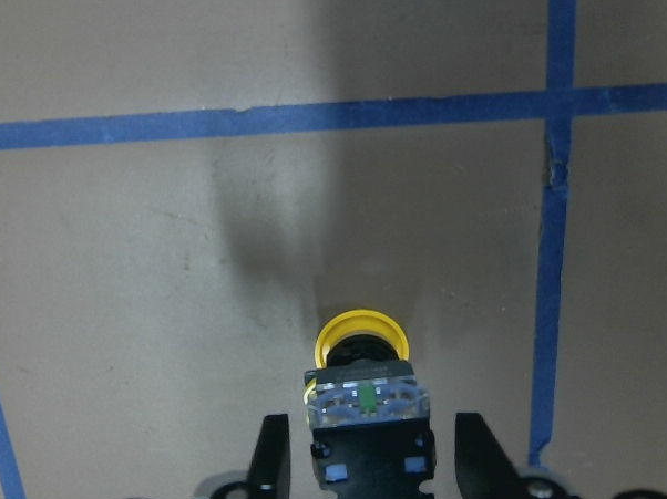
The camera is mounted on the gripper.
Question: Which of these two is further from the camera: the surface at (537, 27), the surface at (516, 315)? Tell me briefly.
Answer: The surface at (516, 315) sits farther back.

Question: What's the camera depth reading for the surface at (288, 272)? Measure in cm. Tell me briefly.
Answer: About 20.8cm from the camera.

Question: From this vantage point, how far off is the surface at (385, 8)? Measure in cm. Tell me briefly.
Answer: The surface at (385, 8) sits about 18.4cm away.

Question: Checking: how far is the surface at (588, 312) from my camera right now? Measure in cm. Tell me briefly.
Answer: Maybe 21.4cm.

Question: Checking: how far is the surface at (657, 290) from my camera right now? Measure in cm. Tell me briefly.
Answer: Somewhere near 21.2cm.

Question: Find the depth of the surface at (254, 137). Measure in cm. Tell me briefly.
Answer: Roughly 19.4cm from the viewpoint.

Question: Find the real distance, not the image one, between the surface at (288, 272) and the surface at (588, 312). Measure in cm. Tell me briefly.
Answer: Around 12.6cm, point to point.

